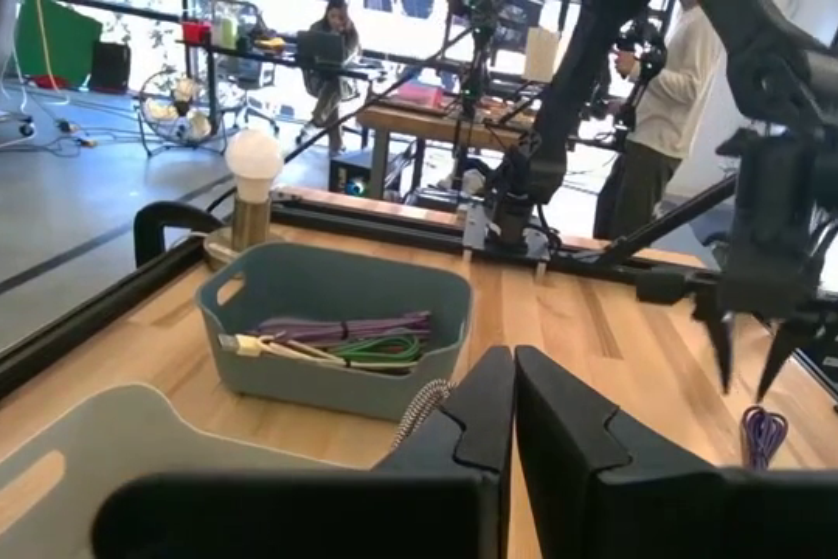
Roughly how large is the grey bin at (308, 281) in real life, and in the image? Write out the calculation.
Actual size: about 19.9 cm
Edges: (200, 306), (458, 352)
Size in pixels = sqrt((458 - 200)^2 + (352 - 306)^2) = 262 px
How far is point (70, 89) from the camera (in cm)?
401.5
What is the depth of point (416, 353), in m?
0.449
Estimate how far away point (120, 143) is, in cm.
389.5
